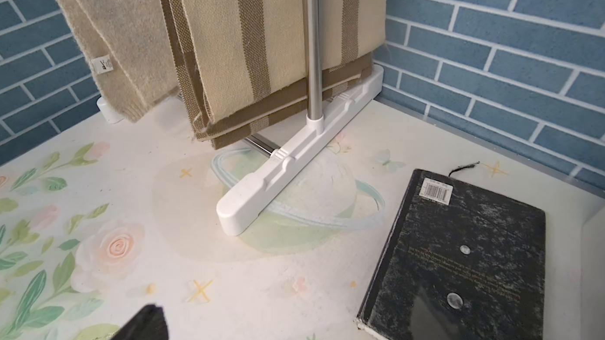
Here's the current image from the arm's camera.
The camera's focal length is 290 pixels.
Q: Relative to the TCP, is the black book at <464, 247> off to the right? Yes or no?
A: yes
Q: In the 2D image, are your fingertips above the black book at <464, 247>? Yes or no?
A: no
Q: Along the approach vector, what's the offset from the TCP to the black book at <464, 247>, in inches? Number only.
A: 7.4
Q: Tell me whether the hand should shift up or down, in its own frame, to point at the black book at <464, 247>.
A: down
